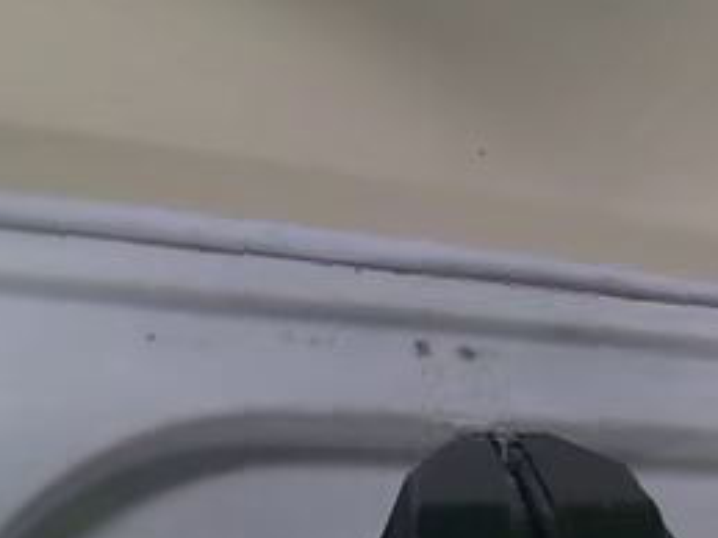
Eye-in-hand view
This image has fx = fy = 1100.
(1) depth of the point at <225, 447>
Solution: 9.9 cm
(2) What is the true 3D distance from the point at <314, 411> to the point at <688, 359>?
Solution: 4.6 cm
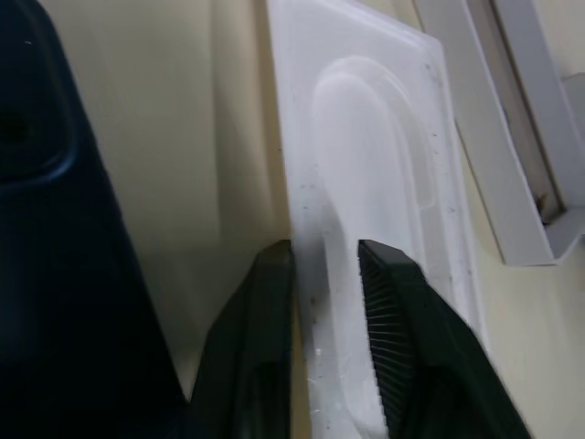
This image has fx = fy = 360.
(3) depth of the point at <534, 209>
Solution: 17.7 cm
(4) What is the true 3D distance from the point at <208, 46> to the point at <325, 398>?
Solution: 10.3 cm
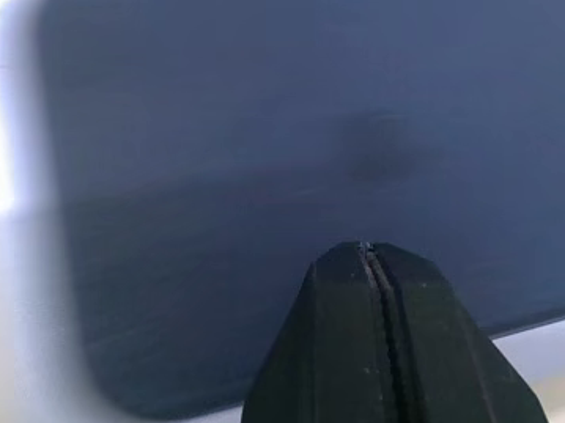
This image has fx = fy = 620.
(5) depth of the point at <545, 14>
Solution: 12.8 cm
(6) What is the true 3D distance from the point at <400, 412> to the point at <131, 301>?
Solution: 4.5 cm
